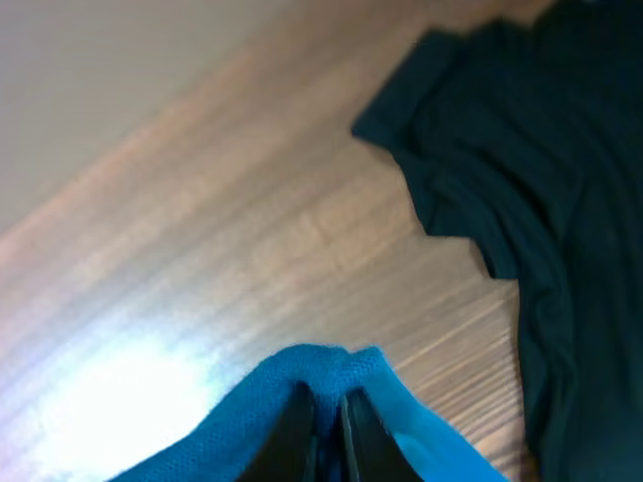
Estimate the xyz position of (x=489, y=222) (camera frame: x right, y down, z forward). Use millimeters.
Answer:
(183, -20, 470)

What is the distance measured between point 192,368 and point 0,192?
0.398m

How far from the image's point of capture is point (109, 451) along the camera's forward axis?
1.846 feet

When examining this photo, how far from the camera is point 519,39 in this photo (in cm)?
51.7

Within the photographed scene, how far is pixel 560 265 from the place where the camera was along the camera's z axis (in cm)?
43.9

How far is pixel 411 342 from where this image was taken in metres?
0.484

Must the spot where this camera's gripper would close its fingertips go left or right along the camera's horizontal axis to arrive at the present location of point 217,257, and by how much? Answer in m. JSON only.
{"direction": "left", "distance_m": 0.139}

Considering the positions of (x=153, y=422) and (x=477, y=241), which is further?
(x=153, y=422)

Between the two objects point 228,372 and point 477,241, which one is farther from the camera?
point 228,372

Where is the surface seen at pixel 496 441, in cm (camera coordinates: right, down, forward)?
(17.8, 20.4, 43.9)

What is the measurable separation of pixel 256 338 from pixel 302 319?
0.063 metres

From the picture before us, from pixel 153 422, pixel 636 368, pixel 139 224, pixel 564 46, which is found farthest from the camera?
pixel 139 224

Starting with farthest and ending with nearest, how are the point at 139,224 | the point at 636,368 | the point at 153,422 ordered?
the point at 139,224
the point at 153,422
the point at 636,368

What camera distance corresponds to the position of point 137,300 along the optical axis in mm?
602

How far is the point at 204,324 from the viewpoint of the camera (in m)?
0.563

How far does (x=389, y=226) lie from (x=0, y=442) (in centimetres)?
62.2

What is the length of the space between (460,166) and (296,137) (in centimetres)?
21.9

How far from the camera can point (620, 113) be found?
1.518ft

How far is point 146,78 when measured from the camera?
2.005 ft

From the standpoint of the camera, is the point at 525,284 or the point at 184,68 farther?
the point at 184,68

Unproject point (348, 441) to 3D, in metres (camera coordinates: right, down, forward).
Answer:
(0.004, 0.030, 0.064)

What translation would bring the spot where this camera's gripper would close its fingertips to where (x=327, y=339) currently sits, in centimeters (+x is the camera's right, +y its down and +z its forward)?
(0.6, 8.1, 41.7)

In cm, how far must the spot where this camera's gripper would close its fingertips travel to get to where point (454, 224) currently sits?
42.3

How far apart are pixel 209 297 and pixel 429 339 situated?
0.282m

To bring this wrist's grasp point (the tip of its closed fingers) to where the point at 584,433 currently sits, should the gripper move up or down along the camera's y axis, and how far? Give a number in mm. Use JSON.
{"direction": "down", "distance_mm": 151}

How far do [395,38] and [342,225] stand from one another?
26.6cm

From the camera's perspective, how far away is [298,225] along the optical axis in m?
0.556
